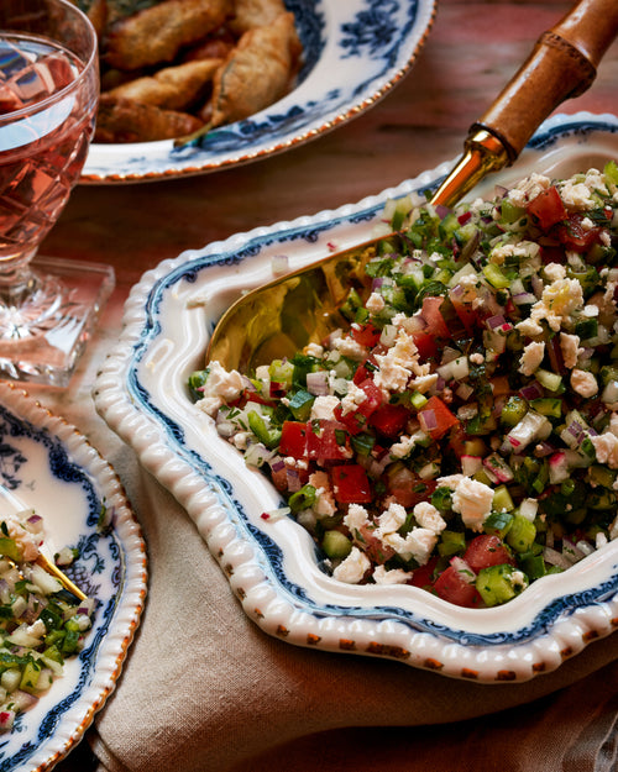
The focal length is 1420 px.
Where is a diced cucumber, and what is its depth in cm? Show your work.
Pixel: (499, 583)
Edge pixels: (476, 588), (527, 578)
Size in the image = sqrt((527 - 476)^2 + (588 - 578)^2) = 52 px
Real size: about 2.0 cm
Depth = focal length * real size / size in the image = 1420 * 2.0 / 52 = 54.6 cm
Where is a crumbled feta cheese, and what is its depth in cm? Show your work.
Pixel: (399, 365)
Edge pixels: (385, 388), (413, 339)
Size in the image = sqrt((413 - 385)^2 + (388 - 339)^2) = 56 px
Real size: about 2.3 cm
Depth = focal length * real size / size in the image = 1420 * 2.3 / 56 = 58.3 cm
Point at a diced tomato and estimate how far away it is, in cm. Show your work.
Pixel: (362, 408)
Edge pixels: (346, 427), (377, 387)
Size in the image = sqrt((377 - 346)^2 + (427 - 387)^2) = 51 px
Real size: about 2.1 cm
Depth = focal length * real size / size in the image = 1420 * 2.1 / 51 = 58.5 cm
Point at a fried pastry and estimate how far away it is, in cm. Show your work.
Pixel: (171, 85)
Edge pixels: (110, 95), (220, 64)
Size in the image = sqrt((220 - 110)^2 + (95 - 64)^2) = 114 px
Real size: about 6.8 cm
Depth = focal length * real size / size in the image = 1420 * 6.8 / 114 = 84.7 cm
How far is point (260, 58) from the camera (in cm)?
83.1
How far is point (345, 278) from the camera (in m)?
0.666
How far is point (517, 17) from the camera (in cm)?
96.0
